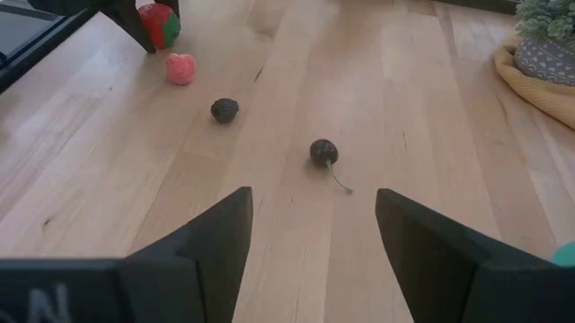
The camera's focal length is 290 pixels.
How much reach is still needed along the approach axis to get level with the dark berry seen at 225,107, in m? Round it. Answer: 0.18
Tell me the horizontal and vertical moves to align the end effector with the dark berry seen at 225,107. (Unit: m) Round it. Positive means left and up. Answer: [0.07, 0.01]
